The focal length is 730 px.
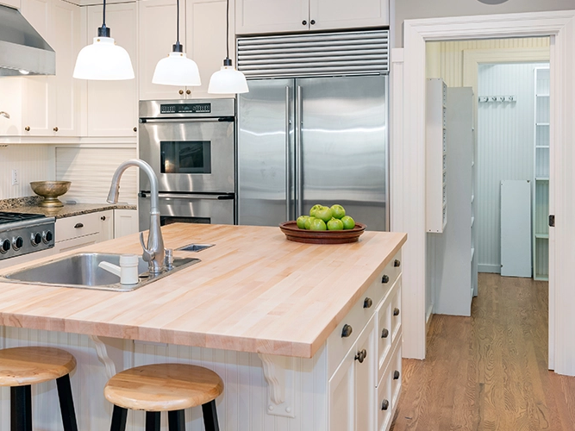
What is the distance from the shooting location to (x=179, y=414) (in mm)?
1990

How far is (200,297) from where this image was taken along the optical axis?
81.4 inches

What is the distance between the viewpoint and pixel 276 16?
4.70 meters

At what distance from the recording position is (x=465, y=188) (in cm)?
576

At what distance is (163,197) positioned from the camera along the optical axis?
503 cm

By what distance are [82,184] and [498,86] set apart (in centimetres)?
437

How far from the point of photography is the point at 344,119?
4.56 meters

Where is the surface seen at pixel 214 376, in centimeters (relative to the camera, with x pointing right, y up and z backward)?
(-21, -46, -206)

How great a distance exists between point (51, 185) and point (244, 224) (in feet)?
4.72

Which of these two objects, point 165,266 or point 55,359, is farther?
point 165,266

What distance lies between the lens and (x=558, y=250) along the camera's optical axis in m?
4.37

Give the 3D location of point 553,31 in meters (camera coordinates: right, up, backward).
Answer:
(1.50, 1.04, -4.27)

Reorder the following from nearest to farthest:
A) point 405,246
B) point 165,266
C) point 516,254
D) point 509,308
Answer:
point 165,266 < point 405,246 < point 509,308 < point 516,254

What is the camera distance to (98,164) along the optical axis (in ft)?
17.9

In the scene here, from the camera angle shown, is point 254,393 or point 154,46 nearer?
point 254,393

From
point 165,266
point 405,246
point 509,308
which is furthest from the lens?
point 509,308

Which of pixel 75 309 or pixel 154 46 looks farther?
pixel 154 46

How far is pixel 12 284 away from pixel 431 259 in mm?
4011

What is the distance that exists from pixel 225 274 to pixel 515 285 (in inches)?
206

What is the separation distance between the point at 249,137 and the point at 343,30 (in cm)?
89

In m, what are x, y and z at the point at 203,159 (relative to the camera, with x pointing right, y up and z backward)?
(-0.58, 0.38, -4.91)

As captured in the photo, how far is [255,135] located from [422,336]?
5.42 feet

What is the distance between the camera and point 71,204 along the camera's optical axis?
5400 mm
